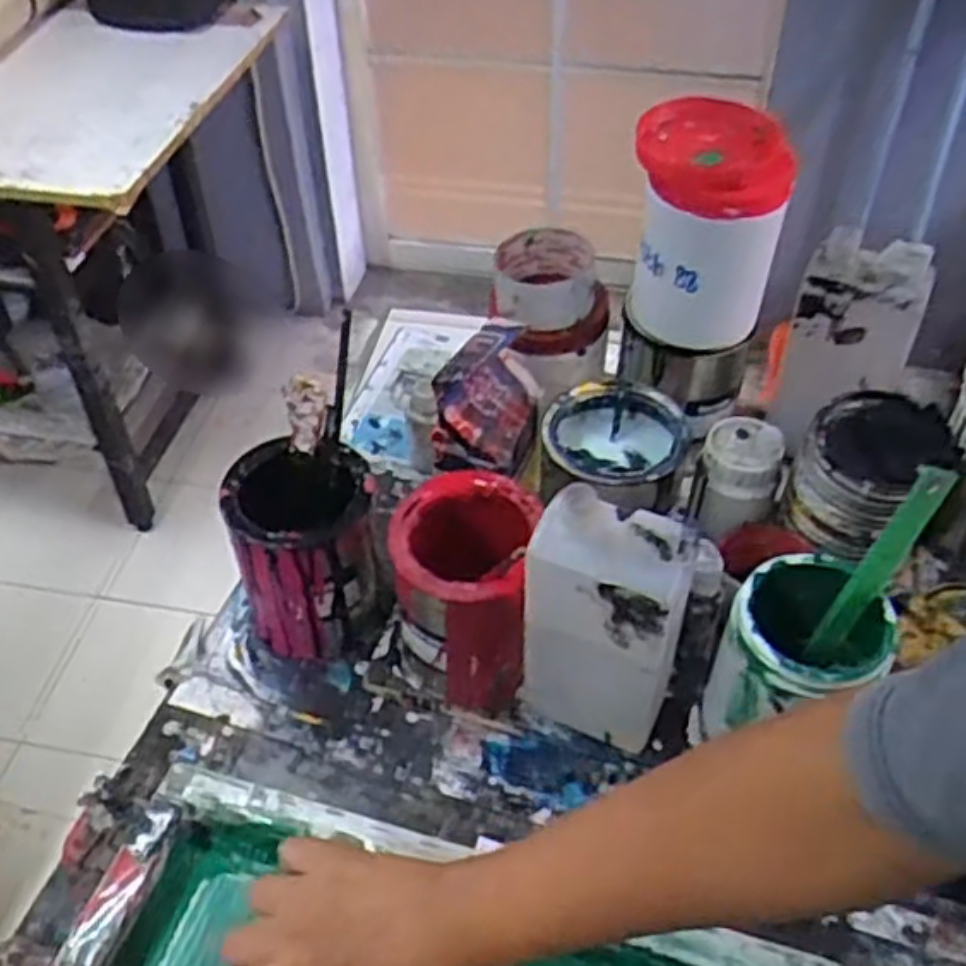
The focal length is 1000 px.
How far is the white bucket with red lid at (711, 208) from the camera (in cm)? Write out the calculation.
Edges: (719, 98), (704, 352)
Physical size ≈ 19.5 cm
Apparent size = √((719 − 704)² + (352 − 98)²) = 254 px
Depth = focal length × physical size / apparent size = 1000 × 19.5 / 254 = 76.8 cm
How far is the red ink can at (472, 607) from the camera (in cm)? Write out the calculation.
Edges: (480, 470), (452, 706)
Physical size ≈ 17.5 cm
Apparent size = √((480 − 452)² + (706 − 470)²) = 238 px
Depth = focal length × physical size / apparent size = 1000 × 17.5 / 238 = 73.5 cm
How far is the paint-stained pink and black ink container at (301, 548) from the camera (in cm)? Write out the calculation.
Edges: (288, 437), (288, 659)
Physical size ≈ 17.2 cm
Apparent size = 659 − 437 = 222 px
Depth = focal length × physical size / apparent size = 1000 × 17.2 / 222 = 77.5 cm
